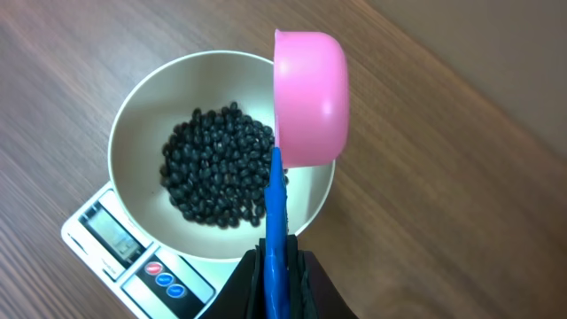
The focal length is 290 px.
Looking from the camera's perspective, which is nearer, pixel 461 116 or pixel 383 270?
pixel 383 270

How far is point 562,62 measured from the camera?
0.355m

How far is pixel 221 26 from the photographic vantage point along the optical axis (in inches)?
14.61

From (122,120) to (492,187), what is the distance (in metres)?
0.414

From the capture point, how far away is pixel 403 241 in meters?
0.320

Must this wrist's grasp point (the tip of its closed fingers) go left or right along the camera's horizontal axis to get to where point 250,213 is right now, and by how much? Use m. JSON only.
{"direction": "left", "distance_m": 0.027}

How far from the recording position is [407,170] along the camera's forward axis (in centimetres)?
34.6

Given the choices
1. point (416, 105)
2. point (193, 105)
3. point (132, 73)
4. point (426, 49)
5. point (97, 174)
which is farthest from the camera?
point (426, 49)

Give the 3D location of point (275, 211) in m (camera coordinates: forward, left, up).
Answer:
(0.088, 0.002, -0.016)

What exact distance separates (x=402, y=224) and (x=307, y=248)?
0.114m

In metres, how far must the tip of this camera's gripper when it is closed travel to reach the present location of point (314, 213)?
0.117

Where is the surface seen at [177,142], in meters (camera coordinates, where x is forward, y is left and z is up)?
(0.268, 0.096, 0.016)

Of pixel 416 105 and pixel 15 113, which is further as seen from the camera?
pixel 416 105

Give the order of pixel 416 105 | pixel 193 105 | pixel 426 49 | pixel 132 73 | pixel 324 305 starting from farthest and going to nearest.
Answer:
pixel 426 49, pixel 416 105, pixel 132 73, pixel 193 105, pixel 324 305

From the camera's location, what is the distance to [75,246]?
0.850 feet

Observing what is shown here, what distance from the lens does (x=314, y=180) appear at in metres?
0.245

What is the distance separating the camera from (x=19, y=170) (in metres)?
0.285

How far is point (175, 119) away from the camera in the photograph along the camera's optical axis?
0.883ft

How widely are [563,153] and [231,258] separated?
0.462 meters

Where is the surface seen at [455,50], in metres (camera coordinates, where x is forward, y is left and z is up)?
(0.393, -0.242, 0.150)

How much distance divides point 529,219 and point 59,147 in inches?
21.53

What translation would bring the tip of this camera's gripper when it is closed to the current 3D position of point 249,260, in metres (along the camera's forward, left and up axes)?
(-0.013, 0.009, 0.006)

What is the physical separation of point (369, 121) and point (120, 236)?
301 mm

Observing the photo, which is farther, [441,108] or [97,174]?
[441,108]

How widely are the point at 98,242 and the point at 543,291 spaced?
47.7 cm

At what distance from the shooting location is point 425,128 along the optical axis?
0.368 meters

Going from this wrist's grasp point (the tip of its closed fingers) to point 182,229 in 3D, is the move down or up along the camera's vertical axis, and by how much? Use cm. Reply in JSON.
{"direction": "down", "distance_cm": 2.3}
